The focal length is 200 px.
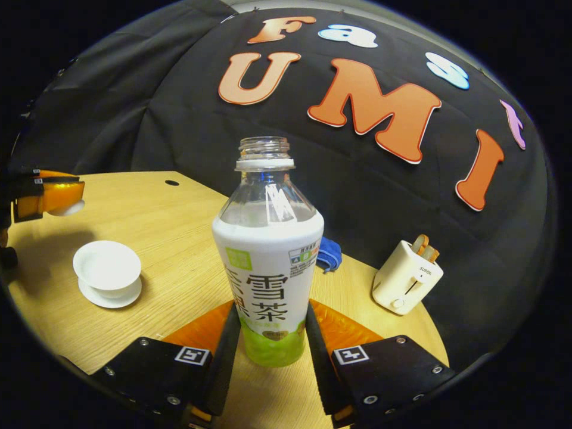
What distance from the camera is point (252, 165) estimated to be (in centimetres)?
8.3

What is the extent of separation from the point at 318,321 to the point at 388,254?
1.584 feet

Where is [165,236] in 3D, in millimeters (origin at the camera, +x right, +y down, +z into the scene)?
(-232, 48, 314)

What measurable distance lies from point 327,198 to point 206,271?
0.368m

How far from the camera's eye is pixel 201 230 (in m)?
0.378

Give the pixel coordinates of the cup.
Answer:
[106,266]

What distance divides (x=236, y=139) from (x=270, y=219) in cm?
55.2

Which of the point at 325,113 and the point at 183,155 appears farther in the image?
the point at 183,155

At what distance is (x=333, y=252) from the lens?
0.432 meters

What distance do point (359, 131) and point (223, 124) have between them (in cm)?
41.3

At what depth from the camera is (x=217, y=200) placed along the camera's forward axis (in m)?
0.554

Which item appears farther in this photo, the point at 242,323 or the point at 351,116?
the point at 351,116

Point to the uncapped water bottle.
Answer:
(269, 262)

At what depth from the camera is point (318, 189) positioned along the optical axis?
50.8cm

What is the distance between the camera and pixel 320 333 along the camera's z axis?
9.1 centimetres

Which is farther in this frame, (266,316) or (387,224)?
(387,224)

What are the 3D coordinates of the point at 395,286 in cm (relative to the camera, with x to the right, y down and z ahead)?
(23.2, 16.6, 32.1)

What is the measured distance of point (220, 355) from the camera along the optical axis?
6.6cm

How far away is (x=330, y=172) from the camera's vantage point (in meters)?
0.484
